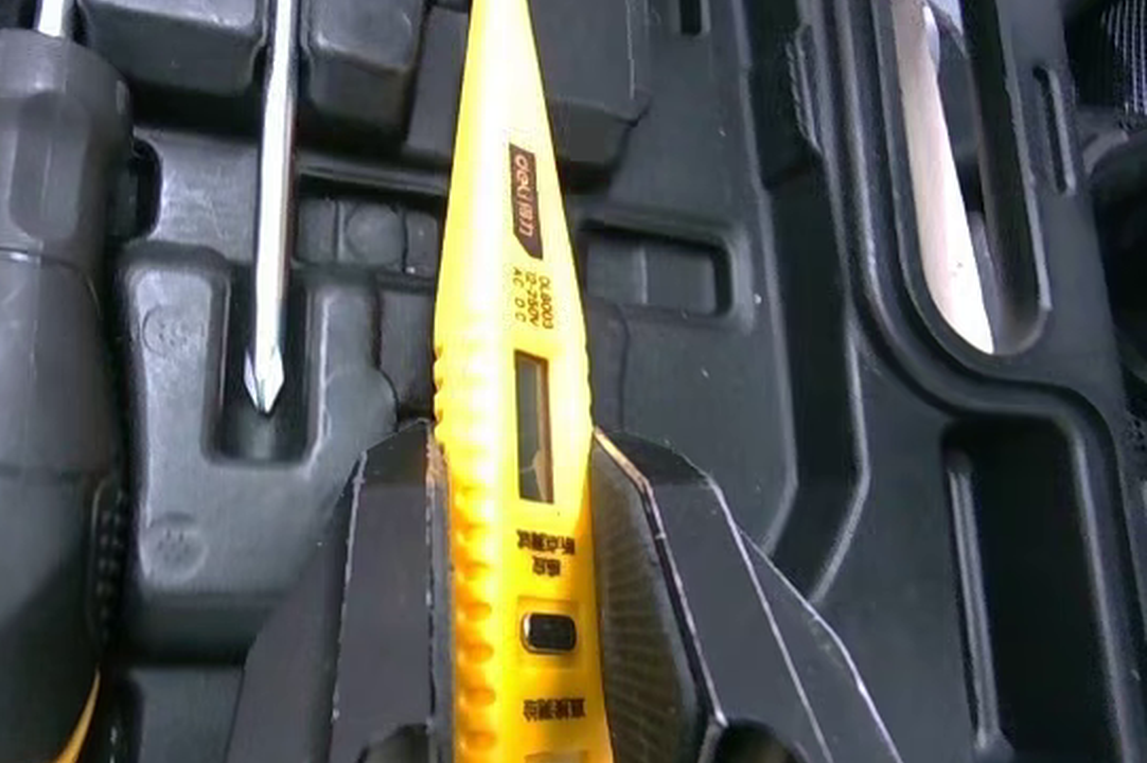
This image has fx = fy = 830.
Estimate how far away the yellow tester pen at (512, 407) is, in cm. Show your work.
Actual size: about 1.8 cm
Edge pixels: (436, 411), (590, 404)
Apparent size = sqrt((590 - 436)^2 + (411 - 404)^2) = 154 px
Distance from the camera = focal length * actual size / apparent size = 830 * 1.8 / 154 = 9.7 cm
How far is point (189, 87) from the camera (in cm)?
10.9
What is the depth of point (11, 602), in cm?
7.9
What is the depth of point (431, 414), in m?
0.11
